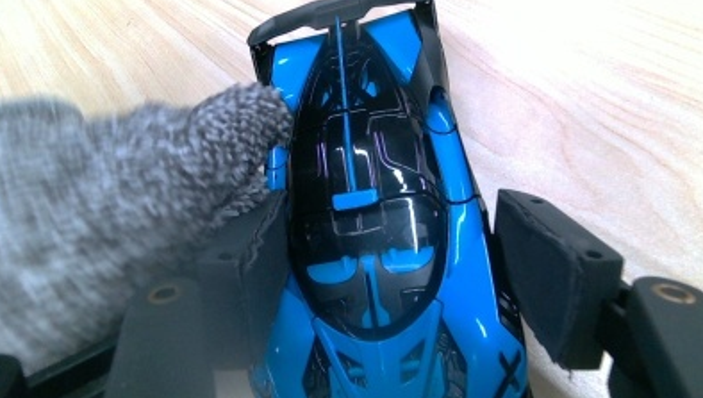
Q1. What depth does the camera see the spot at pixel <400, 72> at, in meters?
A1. approximately 0.107 meters

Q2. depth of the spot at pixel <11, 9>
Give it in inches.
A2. approximately 11.1 inches

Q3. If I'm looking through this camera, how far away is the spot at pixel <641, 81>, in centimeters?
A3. approximately 13.5 centimeters

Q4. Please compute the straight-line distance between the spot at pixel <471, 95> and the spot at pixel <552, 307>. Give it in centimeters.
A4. approximately 10.0 centimeters

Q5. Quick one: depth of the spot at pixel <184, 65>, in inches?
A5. approximately 7.8 inches

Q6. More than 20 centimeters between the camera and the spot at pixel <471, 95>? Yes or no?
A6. no

